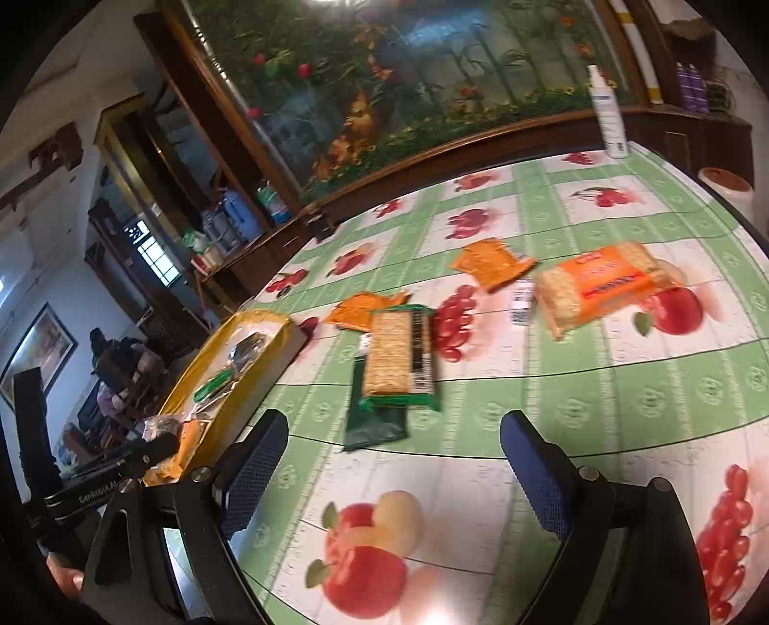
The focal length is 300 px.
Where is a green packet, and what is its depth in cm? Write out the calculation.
Pixel: (399, 376)
Endpoints: (367, 357), (432, 357)
Apparent size = 432 − 367 = 65 px
Actual size ≈ 4.7 cm
Distance from the camera = focal length × actual size / apparent size = 300 × 4.7 / 65 = 21.7 cm
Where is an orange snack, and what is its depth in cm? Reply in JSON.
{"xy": [601, 281], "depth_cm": 17.4}
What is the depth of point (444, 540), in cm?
12.9
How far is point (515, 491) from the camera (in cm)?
13.2
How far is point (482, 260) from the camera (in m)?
0.266
